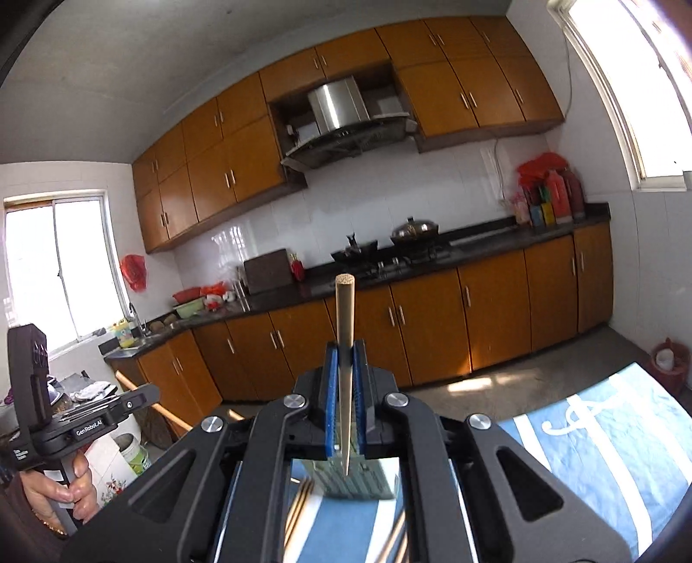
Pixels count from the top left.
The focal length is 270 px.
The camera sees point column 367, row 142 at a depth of 163 centimetres.
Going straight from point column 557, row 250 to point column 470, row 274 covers 58 centimetres.
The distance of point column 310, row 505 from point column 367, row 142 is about 186 centimetres.
